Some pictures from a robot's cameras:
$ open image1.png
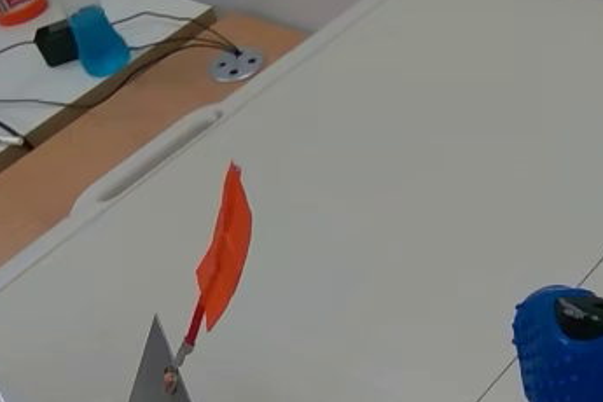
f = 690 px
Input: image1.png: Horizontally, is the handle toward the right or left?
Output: left
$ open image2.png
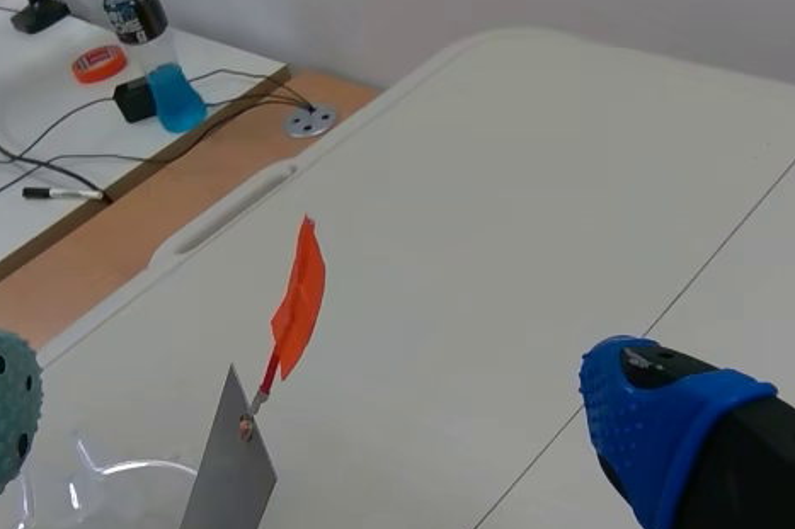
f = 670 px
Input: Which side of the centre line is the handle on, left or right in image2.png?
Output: left
